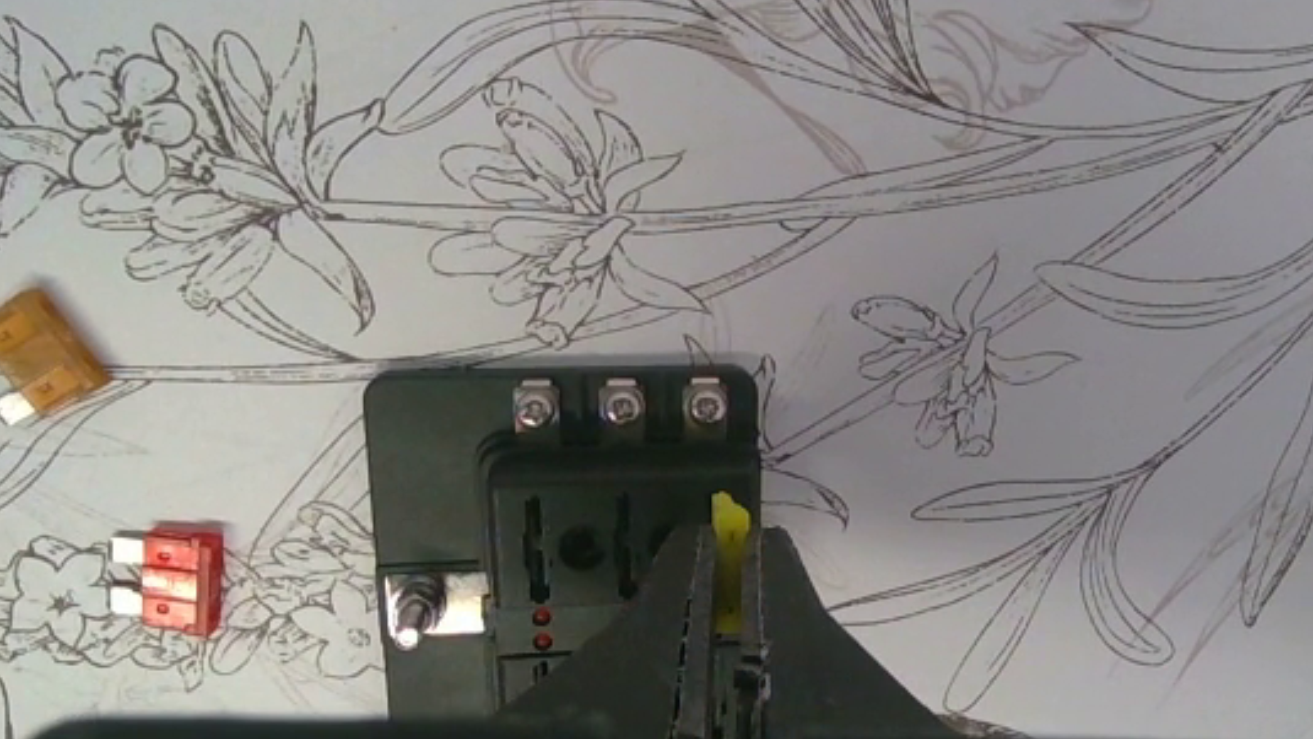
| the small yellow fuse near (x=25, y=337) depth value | 160 millimetres |
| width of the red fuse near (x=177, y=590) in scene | 20 millimetres |
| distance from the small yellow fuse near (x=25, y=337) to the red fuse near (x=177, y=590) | 50 millimetres |
